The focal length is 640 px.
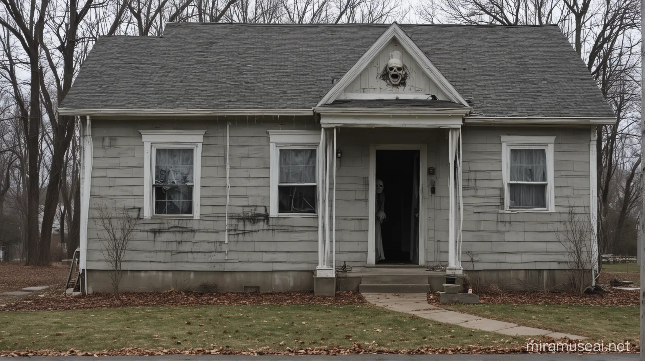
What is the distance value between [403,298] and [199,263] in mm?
4335

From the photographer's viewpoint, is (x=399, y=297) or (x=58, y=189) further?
(x=58, y=189)

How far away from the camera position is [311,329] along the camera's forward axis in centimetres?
891

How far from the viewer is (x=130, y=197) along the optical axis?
43.6 feet

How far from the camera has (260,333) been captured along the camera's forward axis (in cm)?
861

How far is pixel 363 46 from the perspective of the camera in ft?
53.4

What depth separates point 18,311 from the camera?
11.0 metres

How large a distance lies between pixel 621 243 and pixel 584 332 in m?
33.5

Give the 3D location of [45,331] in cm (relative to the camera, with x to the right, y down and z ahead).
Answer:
(-389, 211, 892)

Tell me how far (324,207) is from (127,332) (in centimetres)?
548

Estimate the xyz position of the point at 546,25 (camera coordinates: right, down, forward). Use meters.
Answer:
(6.11, -4.24, 17.33)

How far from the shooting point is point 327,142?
1279cm

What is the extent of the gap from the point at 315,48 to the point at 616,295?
29.4ft

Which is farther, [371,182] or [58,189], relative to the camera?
[58,189]

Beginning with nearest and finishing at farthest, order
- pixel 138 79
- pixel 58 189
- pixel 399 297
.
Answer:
pixel 399 297, pixel 138 79, pixel 58 189

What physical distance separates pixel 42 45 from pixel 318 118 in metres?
15.7

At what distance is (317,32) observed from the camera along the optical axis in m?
17.2

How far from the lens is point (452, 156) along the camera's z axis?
12.6m

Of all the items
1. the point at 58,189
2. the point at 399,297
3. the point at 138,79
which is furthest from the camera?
the point at 58,189

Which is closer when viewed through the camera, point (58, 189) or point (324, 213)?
point (324, 213)

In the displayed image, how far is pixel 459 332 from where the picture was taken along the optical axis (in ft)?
28.5

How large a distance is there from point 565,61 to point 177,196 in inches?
383

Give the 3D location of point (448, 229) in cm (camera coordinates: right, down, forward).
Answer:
(267, 105, 1348)
